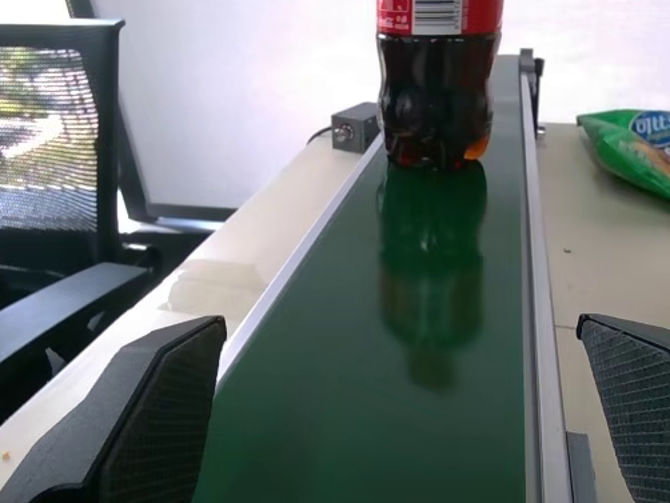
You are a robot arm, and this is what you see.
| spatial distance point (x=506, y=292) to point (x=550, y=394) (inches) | 1.9 |
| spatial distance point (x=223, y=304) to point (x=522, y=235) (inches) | 7.0 |
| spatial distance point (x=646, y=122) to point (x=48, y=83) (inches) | 26.9 |
